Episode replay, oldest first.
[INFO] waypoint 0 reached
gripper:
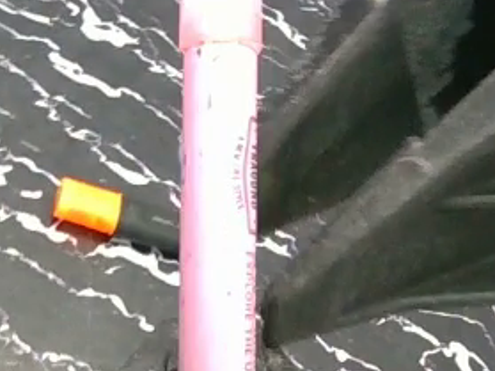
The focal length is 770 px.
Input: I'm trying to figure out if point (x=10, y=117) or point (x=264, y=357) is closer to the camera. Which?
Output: point (x=264, y=357)
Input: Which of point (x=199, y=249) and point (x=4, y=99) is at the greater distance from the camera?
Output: point (x=4, y=99)
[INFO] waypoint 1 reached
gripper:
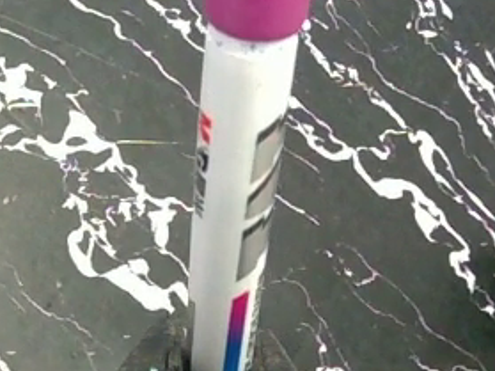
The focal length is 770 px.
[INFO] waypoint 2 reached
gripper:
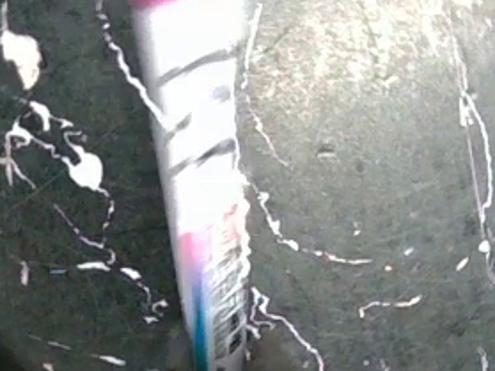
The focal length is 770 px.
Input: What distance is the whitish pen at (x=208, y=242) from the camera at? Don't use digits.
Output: twelve centimetres
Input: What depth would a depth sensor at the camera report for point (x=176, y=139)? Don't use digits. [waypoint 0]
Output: fifty centimetres
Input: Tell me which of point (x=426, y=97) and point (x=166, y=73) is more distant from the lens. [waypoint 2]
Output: point (x=426, y=97)
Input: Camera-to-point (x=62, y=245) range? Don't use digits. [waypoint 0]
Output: forty-one centimetres
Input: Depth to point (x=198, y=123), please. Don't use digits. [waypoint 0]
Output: eleven centimetres
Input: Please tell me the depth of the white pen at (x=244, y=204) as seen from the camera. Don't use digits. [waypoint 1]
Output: ten centimetres
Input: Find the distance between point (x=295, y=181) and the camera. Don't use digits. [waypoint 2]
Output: fourteen centimetres
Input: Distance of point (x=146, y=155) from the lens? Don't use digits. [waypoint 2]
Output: fourteen centimetres
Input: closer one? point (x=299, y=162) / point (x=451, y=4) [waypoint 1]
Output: point (x=299, y=162)
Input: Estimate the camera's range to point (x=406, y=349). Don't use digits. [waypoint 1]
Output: thirty-eight centimetres
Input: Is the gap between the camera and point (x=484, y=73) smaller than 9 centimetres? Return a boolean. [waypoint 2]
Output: false
